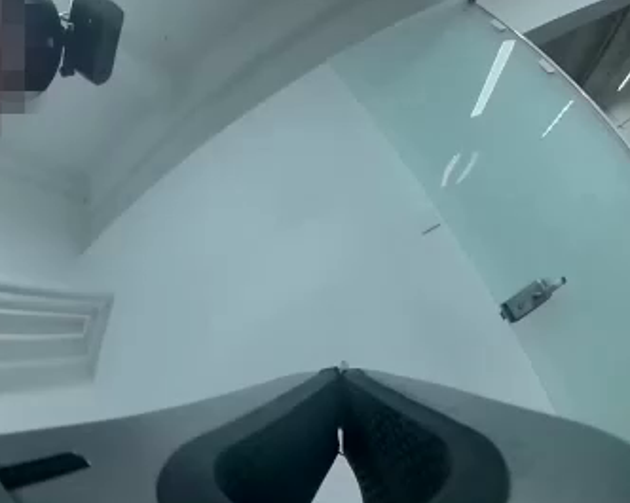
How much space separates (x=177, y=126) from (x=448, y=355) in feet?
6.855

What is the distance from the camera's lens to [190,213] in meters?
1.452

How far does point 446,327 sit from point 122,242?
71.64 inches

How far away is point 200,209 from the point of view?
1433mm

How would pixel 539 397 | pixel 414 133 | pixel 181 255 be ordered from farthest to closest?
pixel 181 255, pixel 414 133, pixel 539 397

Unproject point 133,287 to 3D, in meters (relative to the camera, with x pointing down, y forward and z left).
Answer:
(0.217, 1.500, 1.027)

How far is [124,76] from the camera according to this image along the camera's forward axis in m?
1.636

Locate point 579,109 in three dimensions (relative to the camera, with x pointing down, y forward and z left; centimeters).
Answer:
(-57.7, 82.2, -110.0)

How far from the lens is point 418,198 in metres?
1.053

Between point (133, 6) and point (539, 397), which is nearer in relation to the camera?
point (539, 397)

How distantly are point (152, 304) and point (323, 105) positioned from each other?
134.9cm

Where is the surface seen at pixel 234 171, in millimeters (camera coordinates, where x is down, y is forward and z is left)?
(-402, 1407, 416)

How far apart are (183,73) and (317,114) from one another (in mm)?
1328

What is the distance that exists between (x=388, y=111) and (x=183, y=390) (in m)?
1.567

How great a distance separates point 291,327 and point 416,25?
154.9 cm

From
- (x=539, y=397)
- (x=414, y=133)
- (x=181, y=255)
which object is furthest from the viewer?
(x=181, y=255)

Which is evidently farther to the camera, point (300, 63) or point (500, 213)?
point (300, 63)

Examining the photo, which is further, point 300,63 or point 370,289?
point 300,63

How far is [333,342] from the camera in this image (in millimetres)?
1058

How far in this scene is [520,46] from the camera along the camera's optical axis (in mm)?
945

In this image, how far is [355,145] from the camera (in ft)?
3.913

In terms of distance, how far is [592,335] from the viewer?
0.702m

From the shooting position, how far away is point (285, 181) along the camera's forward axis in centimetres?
128.3
